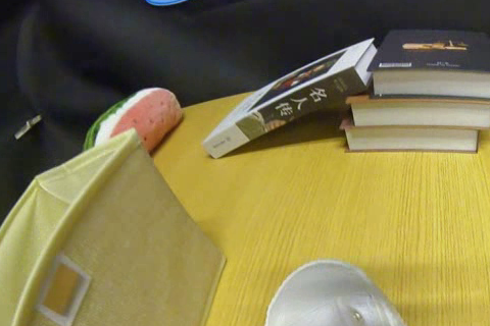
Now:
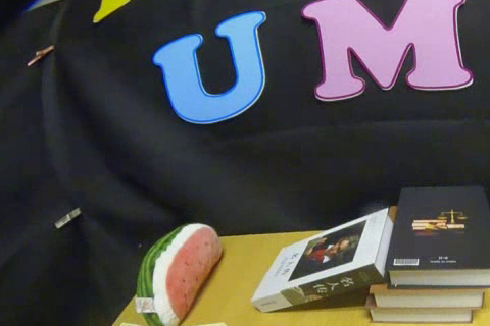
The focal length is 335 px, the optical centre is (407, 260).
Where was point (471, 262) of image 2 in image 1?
[477, 69]
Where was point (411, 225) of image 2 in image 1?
[401, 46]
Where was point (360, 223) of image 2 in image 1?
[339, 53]
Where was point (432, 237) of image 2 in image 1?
[426, 53]
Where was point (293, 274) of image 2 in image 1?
[254, 105]
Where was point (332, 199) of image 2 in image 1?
[309, 59]
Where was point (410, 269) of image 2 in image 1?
[400, 71]
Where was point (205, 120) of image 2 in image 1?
[177, 0]
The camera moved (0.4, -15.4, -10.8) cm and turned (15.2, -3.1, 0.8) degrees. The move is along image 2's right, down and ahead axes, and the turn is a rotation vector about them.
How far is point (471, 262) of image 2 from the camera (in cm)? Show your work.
In image 1: (477, 69)
Lens distortion: too large to triangulate
Depth ~ 45.4 cm
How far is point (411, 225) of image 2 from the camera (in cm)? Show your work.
In image 1: (401, 46)
Lens distortion: too large to triangulate
Depth ~ 55.0 cm
